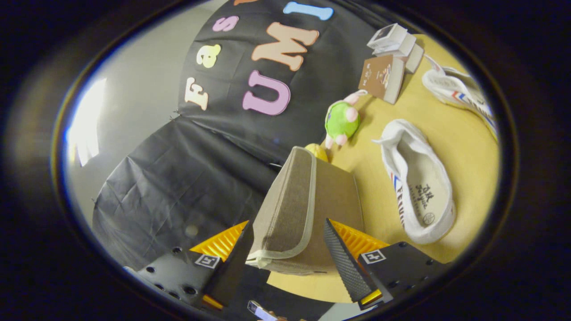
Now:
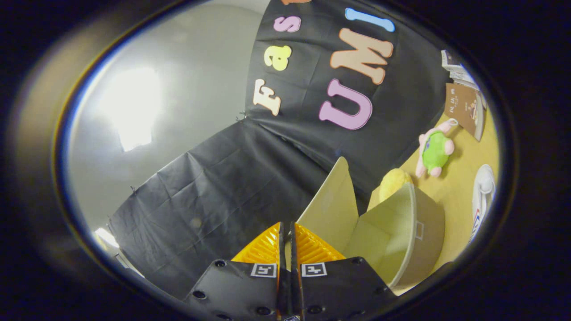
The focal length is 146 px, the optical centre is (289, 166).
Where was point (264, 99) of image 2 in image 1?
[194, 96]
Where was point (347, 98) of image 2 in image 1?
[266, 87]
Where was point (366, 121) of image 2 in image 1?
[285, 105]
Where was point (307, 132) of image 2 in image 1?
[234, 122]
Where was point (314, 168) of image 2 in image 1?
[243, 156]
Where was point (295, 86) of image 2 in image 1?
[221, 81]
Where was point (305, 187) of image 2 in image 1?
[236, 174]
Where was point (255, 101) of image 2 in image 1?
[186, 99]
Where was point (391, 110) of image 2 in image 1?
[309, 93]
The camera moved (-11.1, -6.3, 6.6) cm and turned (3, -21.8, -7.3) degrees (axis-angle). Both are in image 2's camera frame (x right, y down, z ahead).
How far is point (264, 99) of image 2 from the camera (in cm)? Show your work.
Match in image 1: (194, 96)
Lens distortion: too large to triangulate
Depth ≈ 114.9 cm
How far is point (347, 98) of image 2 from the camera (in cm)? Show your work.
Match in image 1: (266, 87)
Lens distortion: too large to triangulate
Depth ≈ 73.3 cm
